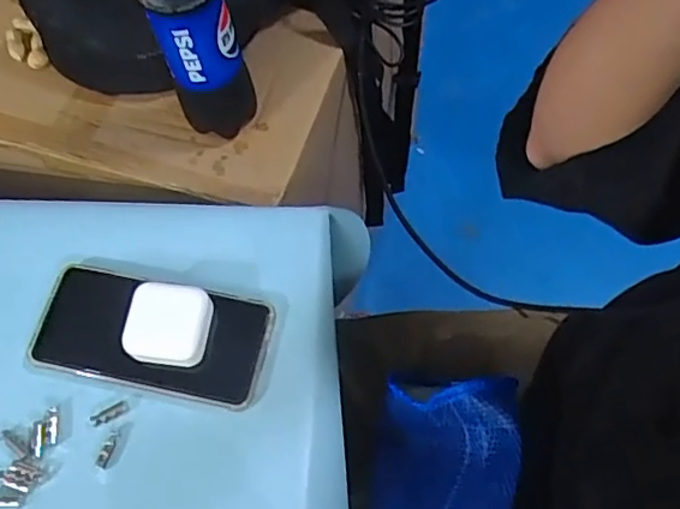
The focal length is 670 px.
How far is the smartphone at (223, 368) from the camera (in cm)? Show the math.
Edges: (44, 313), (259, 359)
Actual span parallel to the image plane: about 15.5 cm
Span in pixels = sqrt((259 - 44)^2 + (359 - 313)^2) = 220 px
Distance = focal length * actual span / span in pixels = 670 * 15.5 / 220 = 47.2 cm
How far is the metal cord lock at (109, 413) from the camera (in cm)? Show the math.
Edges: (91, 422), (128, 404)
Actual span parallel to the image plane: about 2.8 cm
Span in pixels = sqrt((128 - 91)^2 + (422 - 404)^2) = 41 px
Distance = focal length * actual span / span in pixels = 670 * 2.8 / 41 = 45.8 cm
